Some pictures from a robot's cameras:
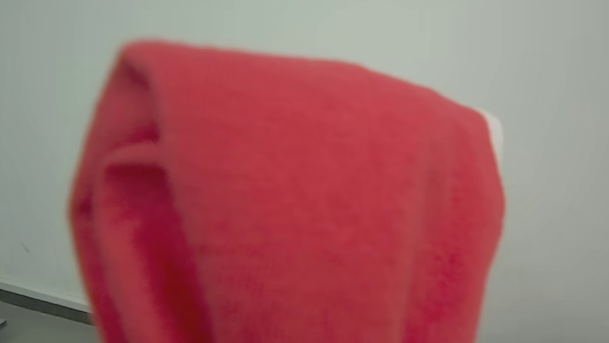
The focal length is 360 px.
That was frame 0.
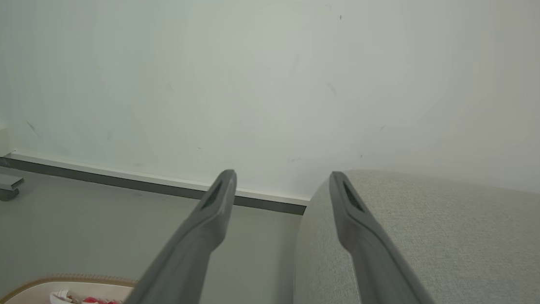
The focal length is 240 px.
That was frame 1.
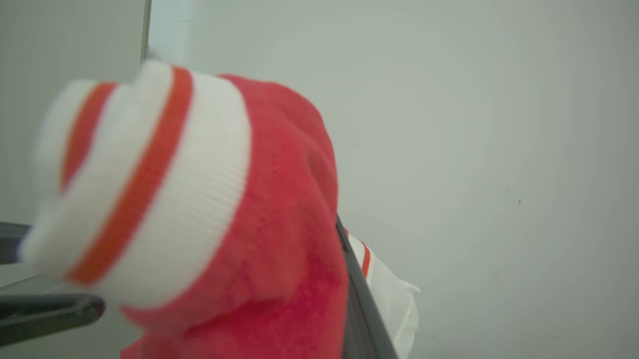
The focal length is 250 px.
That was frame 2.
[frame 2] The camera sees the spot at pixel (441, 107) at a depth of 487 mm.
